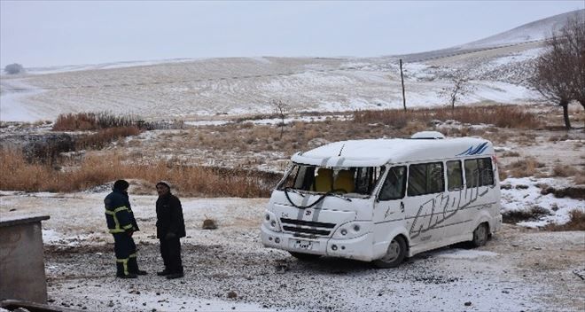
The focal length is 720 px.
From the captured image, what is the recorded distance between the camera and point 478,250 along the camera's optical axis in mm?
14172

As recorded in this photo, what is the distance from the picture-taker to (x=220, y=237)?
1591 centimetres

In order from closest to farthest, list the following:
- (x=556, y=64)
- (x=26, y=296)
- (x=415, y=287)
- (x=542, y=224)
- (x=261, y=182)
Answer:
(x=26, y=296)
(x=415, y=287)
(x=542, y=224)
(x=261, y=182)
(x=556, y=64)

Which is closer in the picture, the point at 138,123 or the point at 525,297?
the point at 525,297

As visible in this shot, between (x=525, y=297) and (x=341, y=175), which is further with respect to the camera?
(x=341, y=175)

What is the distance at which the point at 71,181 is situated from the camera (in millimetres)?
24141

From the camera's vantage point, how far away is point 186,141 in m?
39.0

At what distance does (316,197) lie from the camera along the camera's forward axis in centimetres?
1209

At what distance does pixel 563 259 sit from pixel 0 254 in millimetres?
9414

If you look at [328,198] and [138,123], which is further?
[138,123]

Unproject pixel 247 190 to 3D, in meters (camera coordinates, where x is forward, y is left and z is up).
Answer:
(23.58, 1.46, -1.12)

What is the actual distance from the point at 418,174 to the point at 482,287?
9.17 ft

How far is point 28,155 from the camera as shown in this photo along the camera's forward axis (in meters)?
32.2

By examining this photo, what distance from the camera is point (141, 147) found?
37500mm

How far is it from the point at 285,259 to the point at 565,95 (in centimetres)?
3541

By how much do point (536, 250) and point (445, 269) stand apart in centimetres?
276

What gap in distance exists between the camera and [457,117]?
47.6 meters

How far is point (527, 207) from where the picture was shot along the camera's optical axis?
2083 centimetres

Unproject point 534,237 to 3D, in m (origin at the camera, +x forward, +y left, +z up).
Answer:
(15.62, -5.23, -1.76)

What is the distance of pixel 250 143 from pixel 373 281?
27277 mm

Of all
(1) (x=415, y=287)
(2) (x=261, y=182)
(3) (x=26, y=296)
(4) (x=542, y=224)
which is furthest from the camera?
(2) (x=261, y=182)

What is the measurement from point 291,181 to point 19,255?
211 inches

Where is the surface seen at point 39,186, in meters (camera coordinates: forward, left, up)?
(23.73, 8.33, -1.01)
